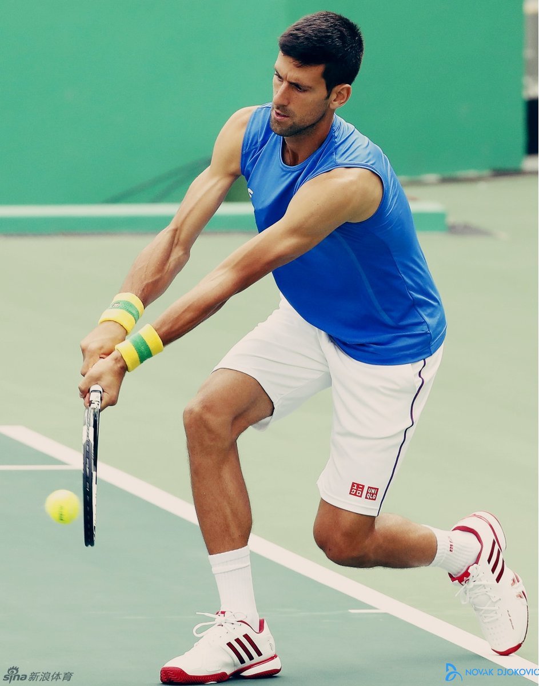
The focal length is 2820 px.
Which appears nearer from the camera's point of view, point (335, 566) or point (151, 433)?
point (335, 566)

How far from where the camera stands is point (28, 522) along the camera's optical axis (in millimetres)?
11906

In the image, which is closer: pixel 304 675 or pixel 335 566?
pixel 304 675

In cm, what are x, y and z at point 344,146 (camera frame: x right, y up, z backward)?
(23, 61, -881)

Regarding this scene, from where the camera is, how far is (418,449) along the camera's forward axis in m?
14.4

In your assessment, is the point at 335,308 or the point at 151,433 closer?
the point at 335,308

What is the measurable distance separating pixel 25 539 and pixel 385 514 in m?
2.32

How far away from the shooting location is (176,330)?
27.1 feet

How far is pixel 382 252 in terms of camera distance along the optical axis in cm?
898

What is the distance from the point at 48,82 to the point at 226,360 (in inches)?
841

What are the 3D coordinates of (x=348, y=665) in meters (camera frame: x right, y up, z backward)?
(0.26, -1.05, -9.16)

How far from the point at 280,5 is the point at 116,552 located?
2064 cm

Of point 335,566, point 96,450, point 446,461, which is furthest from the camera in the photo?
point 446,461

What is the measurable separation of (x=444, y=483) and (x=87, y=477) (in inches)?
218

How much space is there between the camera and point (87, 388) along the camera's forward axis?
7.89m

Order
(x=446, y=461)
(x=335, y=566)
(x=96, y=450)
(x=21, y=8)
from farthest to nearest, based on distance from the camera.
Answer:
1. (x=21, y=8)
2. (x=446, y=461)
3. (x=335, y=566)
4. (x=96, y=450)

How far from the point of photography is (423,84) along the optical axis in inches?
1521

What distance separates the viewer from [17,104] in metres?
30.6

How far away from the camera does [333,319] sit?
9.37m

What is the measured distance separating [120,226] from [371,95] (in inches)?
361

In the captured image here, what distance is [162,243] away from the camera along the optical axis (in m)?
9.38

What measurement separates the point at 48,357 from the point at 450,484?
17.7 feet

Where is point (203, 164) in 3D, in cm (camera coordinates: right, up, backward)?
(-75, 201, -3186)
